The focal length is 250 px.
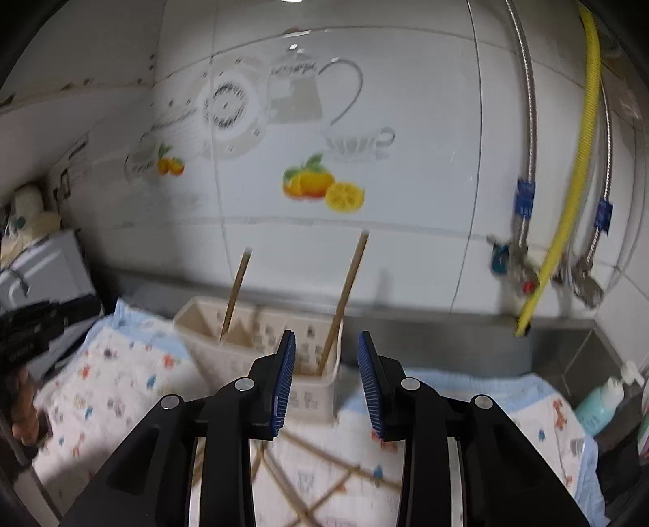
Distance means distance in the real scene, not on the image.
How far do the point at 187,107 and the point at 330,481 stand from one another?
1.705ft

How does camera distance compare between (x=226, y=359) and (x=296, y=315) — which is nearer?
(x=226, y=359)

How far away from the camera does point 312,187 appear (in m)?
0.283

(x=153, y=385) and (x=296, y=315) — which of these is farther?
(x=153, y=385)

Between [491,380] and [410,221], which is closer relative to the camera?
[410,221]

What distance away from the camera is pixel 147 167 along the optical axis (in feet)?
1.034

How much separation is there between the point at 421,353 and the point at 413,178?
0.240 meters

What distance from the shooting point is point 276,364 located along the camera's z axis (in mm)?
89

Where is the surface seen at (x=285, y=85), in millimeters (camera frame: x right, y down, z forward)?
(-45, -221, 226)

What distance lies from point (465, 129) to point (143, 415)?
577 mm

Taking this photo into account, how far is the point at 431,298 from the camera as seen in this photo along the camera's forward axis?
315mm

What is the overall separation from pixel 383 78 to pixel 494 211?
7.74 inches

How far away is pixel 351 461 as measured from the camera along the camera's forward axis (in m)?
0.239

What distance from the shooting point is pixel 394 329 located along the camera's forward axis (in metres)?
0.321

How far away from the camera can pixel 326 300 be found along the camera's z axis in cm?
35.4

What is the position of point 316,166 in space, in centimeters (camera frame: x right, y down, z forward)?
(-0.9, -12.7, 26.9)

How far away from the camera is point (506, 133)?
0.190m
